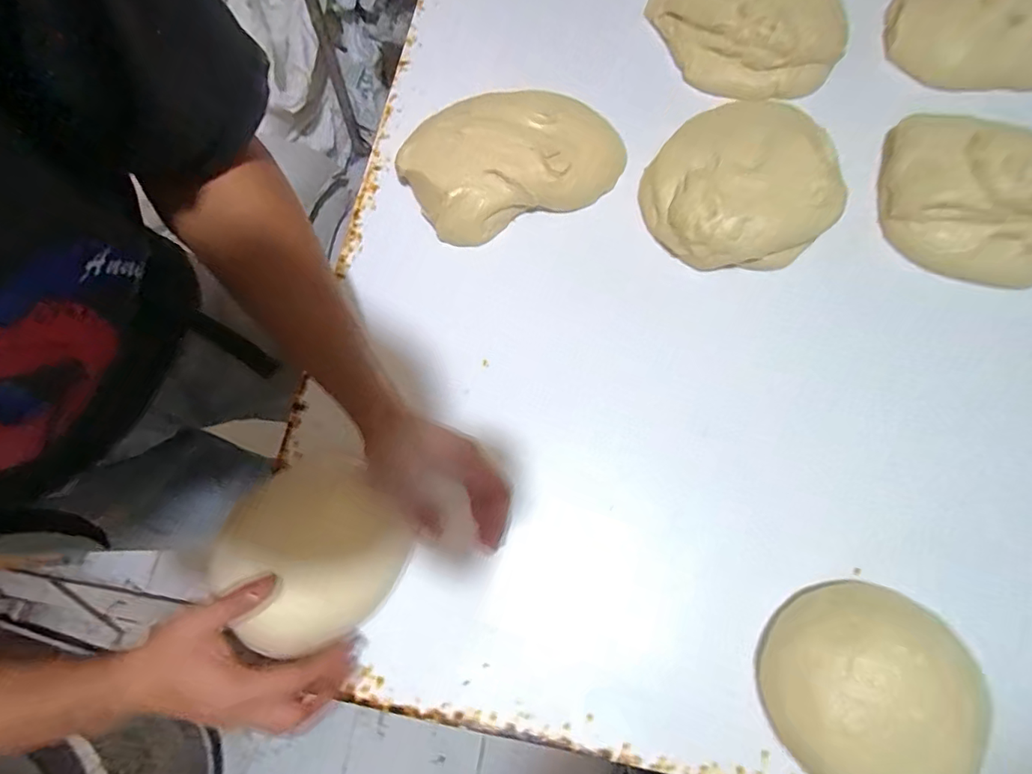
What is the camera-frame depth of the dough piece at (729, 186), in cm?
54.2
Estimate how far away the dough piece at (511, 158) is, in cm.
57.5
